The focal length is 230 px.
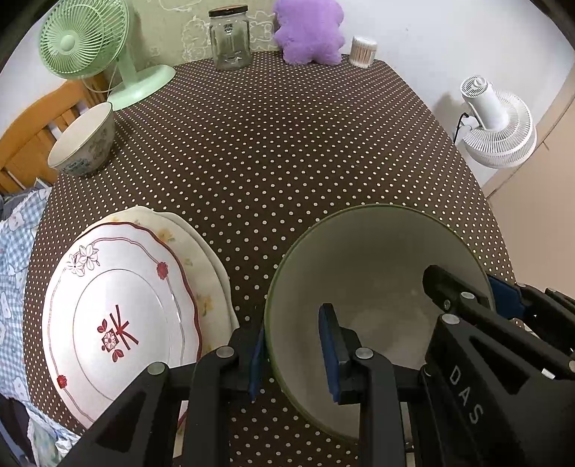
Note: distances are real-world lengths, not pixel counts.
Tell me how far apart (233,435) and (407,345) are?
15.1 centimetres

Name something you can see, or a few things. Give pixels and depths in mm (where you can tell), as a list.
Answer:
- purple plush toy (310,25)
- glass jar (229,38)
- brown dotted tablecloth (276,145): 256 mm
- white fan (493,126)
- small patterned bowl (83,145)
- large green-rimmed bowl (370,272): 124 mm

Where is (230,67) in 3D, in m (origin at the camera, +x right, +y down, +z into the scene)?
(-0.112, -0.323, 0.352)

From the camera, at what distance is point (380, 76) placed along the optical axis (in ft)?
1.236

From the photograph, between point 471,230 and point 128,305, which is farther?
point 471,230

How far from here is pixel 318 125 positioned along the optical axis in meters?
0.276

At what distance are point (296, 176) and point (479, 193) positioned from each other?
26.9 cm

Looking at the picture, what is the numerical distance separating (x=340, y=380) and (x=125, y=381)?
0.544ft

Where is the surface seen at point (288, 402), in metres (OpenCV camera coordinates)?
(0.000, 0.130, 0.143)

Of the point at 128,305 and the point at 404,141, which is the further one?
the point at 404,141

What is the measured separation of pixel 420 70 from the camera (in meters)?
0.459

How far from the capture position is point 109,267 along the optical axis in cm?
14.9

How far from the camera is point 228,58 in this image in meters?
0.331

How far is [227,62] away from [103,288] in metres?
0.420

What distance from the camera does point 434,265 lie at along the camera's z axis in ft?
0.368

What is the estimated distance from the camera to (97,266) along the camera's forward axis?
0.147 m

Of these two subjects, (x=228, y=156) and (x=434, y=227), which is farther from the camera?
(x=228, y=156)

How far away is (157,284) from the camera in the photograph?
5.50 inches
